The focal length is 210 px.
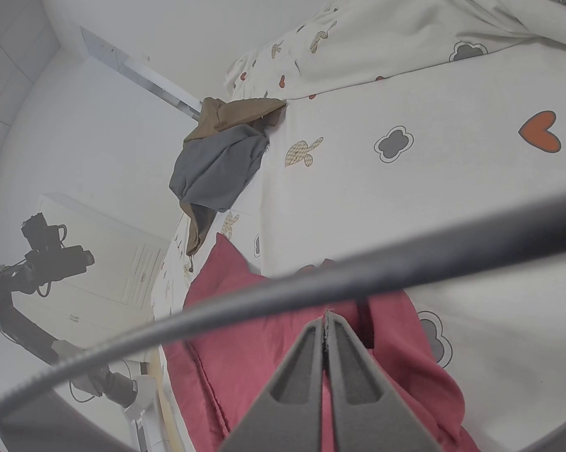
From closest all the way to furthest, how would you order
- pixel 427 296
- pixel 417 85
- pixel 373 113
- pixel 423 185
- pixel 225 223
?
pixel 427 296 → pixel 423 185 → pixel 417 85 → pixel 373 113 → pixel 225 223

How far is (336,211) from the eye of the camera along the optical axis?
240mm

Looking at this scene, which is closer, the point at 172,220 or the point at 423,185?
the point at 423,185

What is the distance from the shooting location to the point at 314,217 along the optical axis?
26.6 centimetres

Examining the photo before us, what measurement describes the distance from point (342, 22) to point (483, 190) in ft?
1.228

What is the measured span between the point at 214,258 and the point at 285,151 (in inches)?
10.78

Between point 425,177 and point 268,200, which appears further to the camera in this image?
point 268,200

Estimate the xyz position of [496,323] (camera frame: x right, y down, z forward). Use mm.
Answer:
(126, 64, 85)

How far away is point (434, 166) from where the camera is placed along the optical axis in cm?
15.7

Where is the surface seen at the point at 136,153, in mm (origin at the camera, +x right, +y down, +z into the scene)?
(-1892, -868, 2446)

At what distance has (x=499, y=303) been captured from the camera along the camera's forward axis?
8.8 centimetres

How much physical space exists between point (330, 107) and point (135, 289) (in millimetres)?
2926

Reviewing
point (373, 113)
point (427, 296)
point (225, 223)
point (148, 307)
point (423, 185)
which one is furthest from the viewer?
point (148, 307)

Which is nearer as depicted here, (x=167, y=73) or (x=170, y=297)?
(x=170, y=297)

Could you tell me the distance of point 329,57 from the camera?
1.100ft

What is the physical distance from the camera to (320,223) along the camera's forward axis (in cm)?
25.4

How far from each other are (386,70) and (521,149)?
0.233 meters

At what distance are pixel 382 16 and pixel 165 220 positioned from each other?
9.865 feet

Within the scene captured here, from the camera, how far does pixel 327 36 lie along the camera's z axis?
316 mm

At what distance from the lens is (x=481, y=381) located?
8.0 centimetres

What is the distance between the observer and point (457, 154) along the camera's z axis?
14.0 centimetres

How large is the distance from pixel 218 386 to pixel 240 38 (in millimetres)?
1416

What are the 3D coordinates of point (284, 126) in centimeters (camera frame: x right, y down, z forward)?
(-0.3, -22.9, 47.2)
